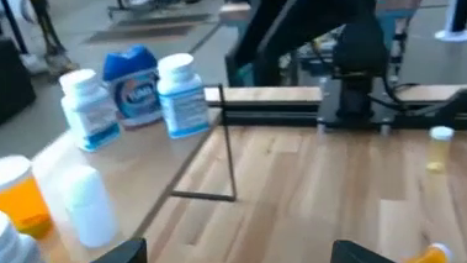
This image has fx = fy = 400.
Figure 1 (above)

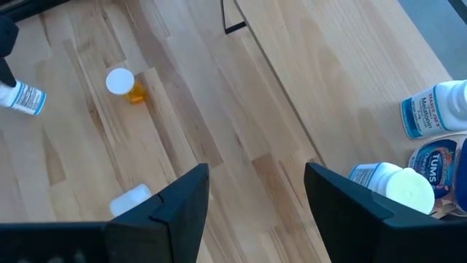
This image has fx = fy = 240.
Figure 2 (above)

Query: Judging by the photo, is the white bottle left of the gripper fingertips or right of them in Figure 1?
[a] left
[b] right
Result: a
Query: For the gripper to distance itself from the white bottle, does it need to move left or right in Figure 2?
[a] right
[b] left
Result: b
